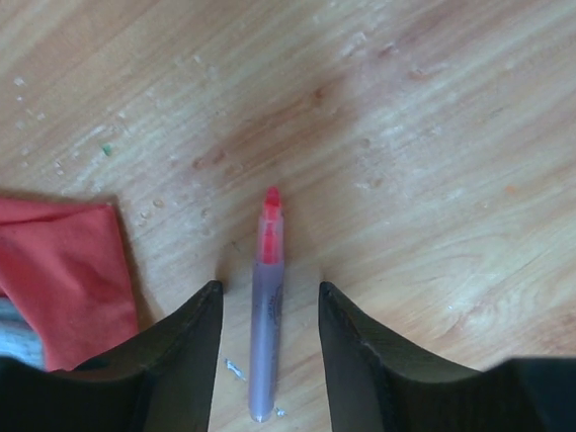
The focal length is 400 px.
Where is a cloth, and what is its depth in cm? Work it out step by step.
Pixel: (50, 256)
Edges: (45, 202), (45, 361)
Size in pixels = 361 − 202 = 159 px
Real size ≈ 5.4 cm
Distance = focal length × real size ÷ size in pixels = 400 × 5.4 ÷ 159 = 13.6 cm
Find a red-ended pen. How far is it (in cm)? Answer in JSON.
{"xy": [268, 266], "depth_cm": 13.8}
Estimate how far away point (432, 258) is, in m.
0.143
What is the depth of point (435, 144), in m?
0.125
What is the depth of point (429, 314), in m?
0.154
